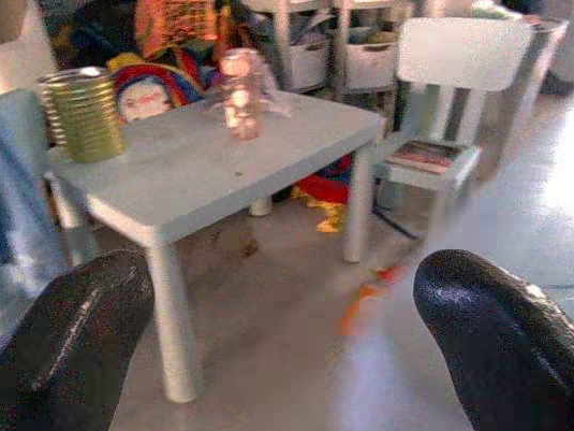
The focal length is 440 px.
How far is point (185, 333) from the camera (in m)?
0.856
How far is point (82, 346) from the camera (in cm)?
6.9
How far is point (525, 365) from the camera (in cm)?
6.7
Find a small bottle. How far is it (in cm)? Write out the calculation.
Location: (240, 63)
Edge pixels: (240, 48), (241, 138)
Size in pixels = sqrt((241 - 240)^2 + (138 - 48)^2) = 90 px
Real size ≈ 18.5 cm
Depth = focal length * real size / size in pixels = 440 * 18.5 / 90 = 90.4 cm
